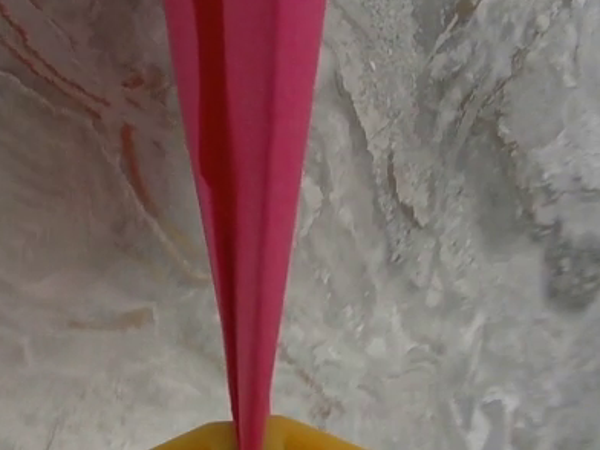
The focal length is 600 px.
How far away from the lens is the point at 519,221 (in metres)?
0.30

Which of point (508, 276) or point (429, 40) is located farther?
point (508, 276)

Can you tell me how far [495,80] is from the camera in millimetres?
252

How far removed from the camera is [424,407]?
277 millimetres

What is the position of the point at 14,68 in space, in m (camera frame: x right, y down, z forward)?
(-0.060, -0.033, 0.120)

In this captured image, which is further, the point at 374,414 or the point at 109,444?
the point at 374,414

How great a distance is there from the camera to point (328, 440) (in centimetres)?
8.3

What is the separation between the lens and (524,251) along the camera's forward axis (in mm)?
308

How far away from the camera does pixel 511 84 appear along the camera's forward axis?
0.859ft

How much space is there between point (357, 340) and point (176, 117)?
0.386 ft

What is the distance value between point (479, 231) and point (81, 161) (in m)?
0.19

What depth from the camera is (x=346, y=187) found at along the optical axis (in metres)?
0.20

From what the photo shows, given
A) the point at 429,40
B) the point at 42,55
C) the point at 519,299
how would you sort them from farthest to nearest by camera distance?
1. the point at 519,299
2. the point at 429,40
3. the point at 42,55

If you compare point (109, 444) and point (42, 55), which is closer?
point (42, 55)

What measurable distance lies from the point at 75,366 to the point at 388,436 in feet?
0.52

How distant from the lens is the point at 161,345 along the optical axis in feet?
0.54

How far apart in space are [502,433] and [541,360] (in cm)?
4.8

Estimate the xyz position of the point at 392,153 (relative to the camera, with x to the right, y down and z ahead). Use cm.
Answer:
(3.2, -2.5, 21.6)

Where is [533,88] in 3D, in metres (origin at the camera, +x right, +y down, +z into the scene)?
(0.103, -0.061, 0.275)

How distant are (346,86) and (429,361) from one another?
5.38 inches

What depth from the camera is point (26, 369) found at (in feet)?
0.45

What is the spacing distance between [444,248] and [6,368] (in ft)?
0.59

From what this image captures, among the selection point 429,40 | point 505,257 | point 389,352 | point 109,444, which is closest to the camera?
point 109,444
